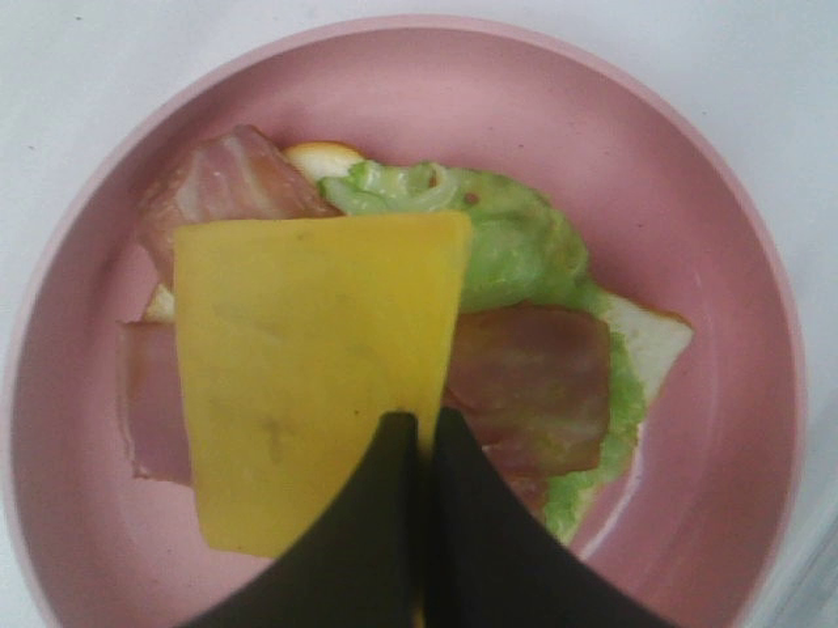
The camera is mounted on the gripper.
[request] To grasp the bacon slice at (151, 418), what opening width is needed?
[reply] The width across the bacon slice at (151, 418) works out to 0.6 inches.
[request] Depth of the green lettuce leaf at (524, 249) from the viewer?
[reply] From the lens, the green lettuce leaf at (524, 249) is about 6.7 inches away.
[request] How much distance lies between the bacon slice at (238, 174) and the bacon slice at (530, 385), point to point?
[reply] The distance of the bacon slice at (238, 174) from the bacon slice at (530, 385) is about 3.6 inches.
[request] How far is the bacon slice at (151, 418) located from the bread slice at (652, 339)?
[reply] The bread slice at (652, 339) lies at a distance from the bacon slice at (151, 418) of about 5.2 inches.
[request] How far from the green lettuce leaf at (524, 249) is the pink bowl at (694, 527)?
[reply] The distance of the pink bowl at (694, 527) from the green lettuce leaf at (524, 249) is about 3.9 inches.
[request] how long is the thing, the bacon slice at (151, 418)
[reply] From one end to the other, the bacon slice at (151, 418) is roughly 1.5 inches.
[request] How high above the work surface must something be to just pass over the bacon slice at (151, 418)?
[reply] The top of the bacon slice at (151, 418) is 1.4 inches above the work surface.
